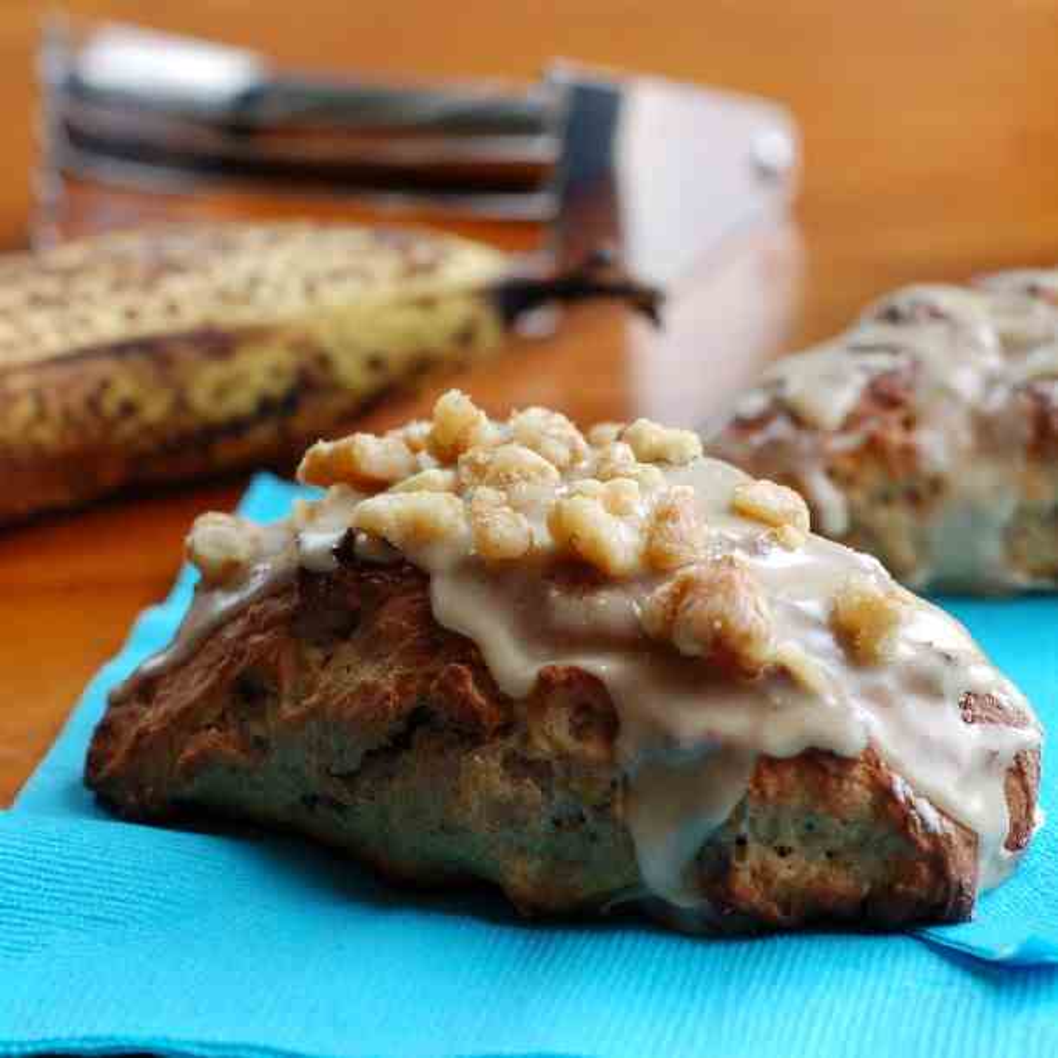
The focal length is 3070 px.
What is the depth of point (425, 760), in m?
0.343
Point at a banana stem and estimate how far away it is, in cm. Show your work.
Position in the image: (578, 290)
Edges: (493, 292), (658, 288)
Size in pixels = √((658 - 493)² + (292 - 288)²) = 165 px
Real size ≈ 2.8 cm
Depth = focal length × real size / size in pixels = 3070 × 2.8 / 165 = 52.1 cm
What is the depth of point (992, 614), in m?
0.435
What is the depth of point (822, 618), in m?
0.339
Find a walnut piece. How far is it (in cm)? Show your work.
Position in the image: (713, 616)
Edges: (656, 588), (774, 646)
Size in pixels = √((774 - 656)² + (646 - 588)²) = 131 px
Real size ≈ 1.4 cm
Depth = focal length × real size / size in pixels = 3070 × 1.4 / 131 = 32.8 cm
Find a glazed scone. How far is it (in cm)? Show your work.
Position in the image: (580, 684)
Edges: (184, 628), (1038, 760)
Size in pixels = √((1038 - 184)² + (760 - 628)²) = 864 px
Real size ≈ 9.6 cm
Depth = focal length × real size / size in pixels = 3070 × 9.6 / 864 = 34.1 cm
